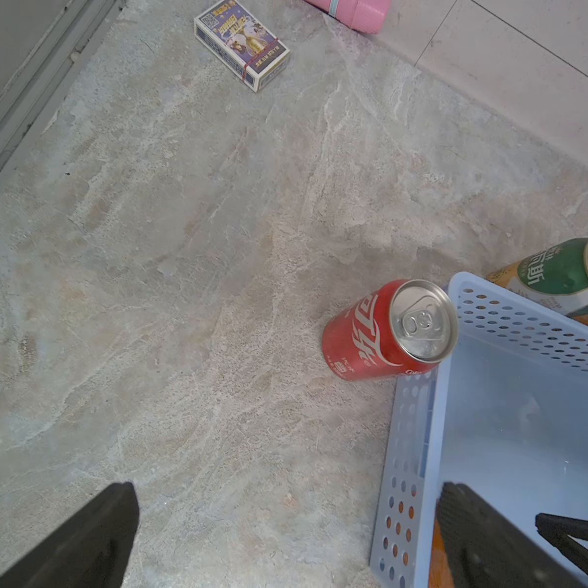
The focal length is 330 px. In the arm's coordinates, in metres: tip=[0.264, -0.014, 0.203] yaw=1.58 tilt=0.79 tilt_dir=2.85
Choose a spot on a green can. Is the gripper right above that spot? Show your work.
Green can: at (578, 274)
Spot straight below the gripper: (224, 438)
Error right in the image ≈ 0.289 m
Error up in the image ≈ 0.126 m
Image right, in the arm's axes = (cos(yaw), sin(yaw)) = (cos(1.58), sin(1.58)) = (-0.009, 1.000)
Image up, in the arm's axes = (-sin(yaw), cos(yaw)) = (-1.000, -0.009)
Move = error right · image right + error up · image up = 0.289 · (-0.009, 1.000) + 0.126 · (-1.000, -0.009) = (-0.129, 0.288) m
Goal = tip + move = (0.264, -0.014) + (-0.129, 0.288) = (0.135, 0.274) m
Length of the move = √((-0.129)² + 0.288²) = 0.316 m
Lined up (within 0.02 m)? 0.316 ≥ 0.02, so no
